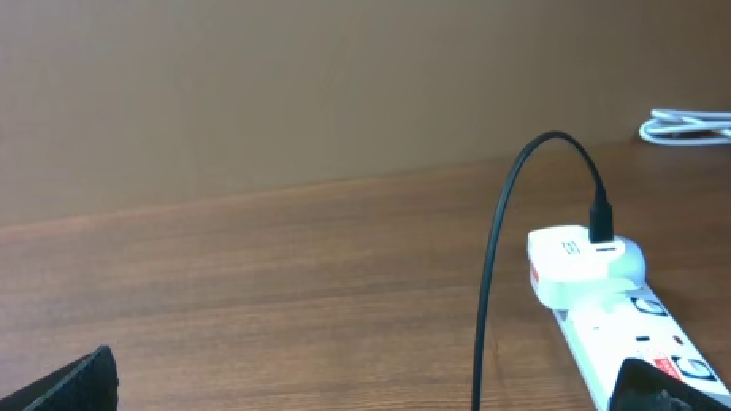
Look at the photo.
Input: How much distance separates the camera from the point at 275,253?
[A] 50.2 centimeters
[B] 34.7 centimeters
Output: A
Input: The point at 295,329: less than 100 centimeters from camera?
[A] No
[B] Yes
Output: B
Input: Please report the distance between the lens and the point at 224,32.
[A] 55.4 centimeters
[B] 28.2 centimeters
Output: A
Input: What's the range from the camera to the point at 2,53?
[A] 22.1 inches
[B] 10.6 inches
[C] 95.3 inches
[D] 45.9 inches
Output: A
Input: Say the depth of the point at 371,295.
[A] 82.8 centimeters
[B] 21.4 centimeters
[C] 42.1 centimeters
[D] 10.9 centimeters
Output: C
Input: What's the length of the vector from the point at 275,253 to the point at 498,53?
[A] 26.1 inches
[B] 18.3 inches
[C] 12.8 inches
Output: C
